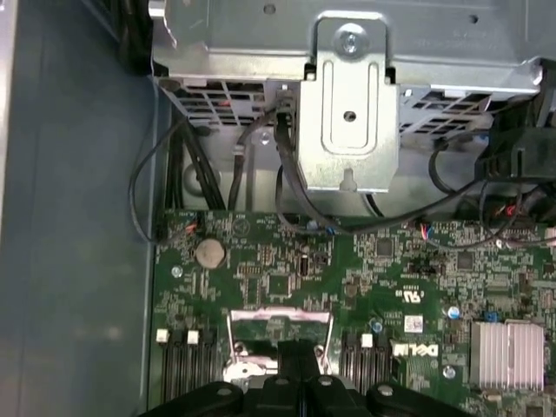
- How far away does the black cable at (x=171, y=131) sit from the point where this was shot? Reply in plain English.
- The black cable at (x=171, y=131) sits about 228 mm away.
